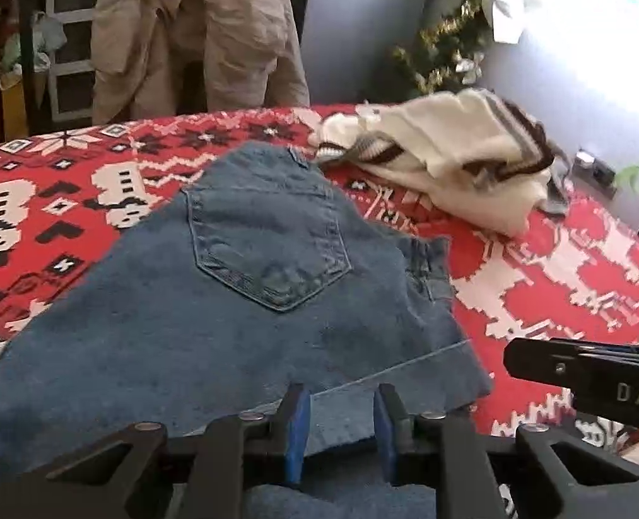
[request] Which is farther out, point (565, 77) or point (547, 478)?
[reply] point (565, 77)
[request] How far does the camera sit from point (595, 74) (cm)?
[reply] 112.5
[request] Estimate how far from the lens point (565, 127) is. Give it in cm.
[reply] 128.9
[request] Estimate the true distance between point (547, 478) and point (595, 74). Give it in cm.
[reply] 142.7
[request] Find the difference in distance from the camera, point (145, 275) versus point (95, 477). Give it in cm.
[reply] 18.3
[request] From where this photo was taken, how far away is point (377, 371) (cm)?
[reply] 24.3
